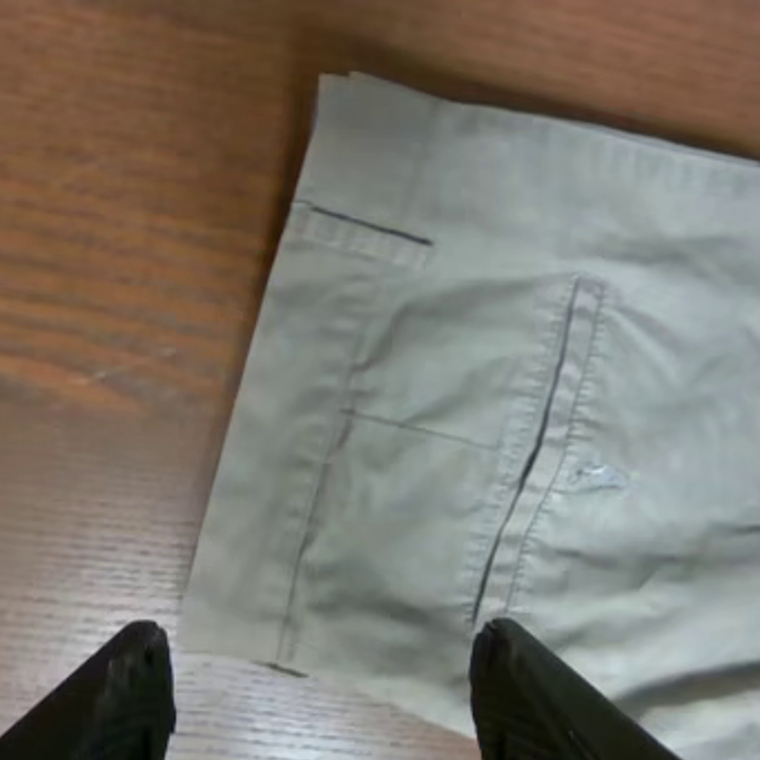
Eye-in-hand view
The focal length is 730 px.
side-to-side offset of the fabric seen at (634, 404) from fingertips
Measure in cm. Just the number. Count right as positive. +12.5
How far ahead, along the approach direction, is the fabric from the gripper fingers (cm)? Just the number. 19.0
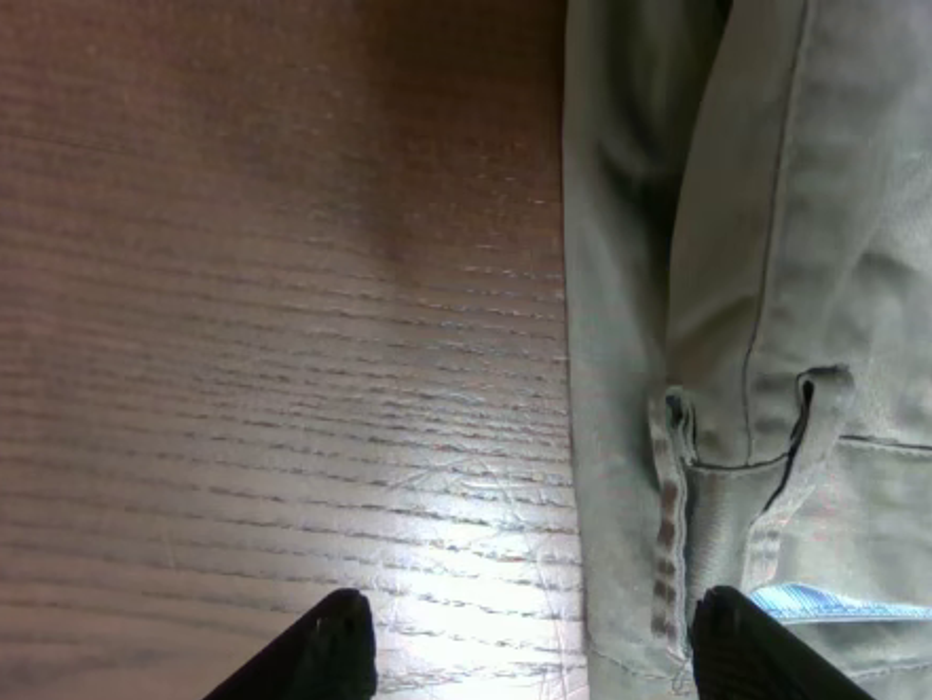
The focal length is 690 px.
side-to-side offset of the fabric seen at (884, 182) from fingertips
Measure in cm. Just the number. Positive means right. +6.9
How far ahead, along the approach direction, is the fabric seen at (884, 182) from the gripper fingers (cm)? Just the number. 6.7
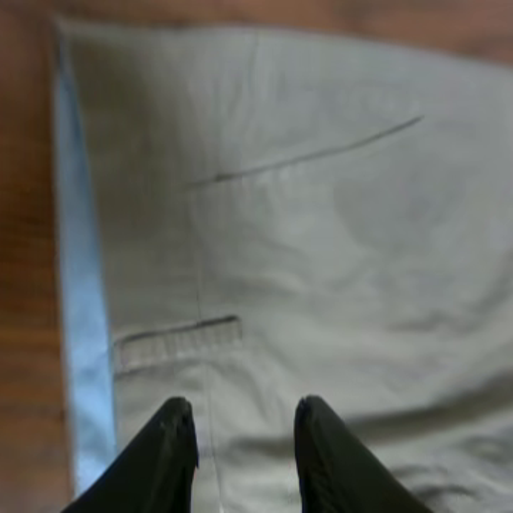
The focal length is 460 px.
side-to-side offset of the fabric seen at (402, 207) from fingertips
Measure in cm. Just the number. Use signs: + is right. +8.7
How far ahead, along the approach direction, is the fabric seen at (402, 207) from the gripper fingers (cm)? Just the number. 17.3
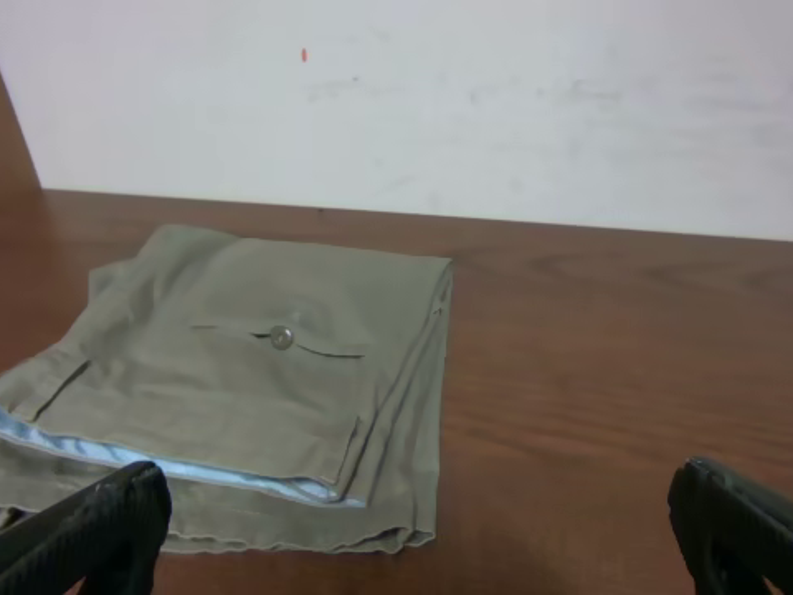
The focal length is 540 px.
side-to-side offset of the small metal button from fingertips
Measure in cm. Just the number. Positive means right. -9.7
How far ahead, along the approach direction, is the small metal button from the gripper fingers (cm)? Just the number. 24.7
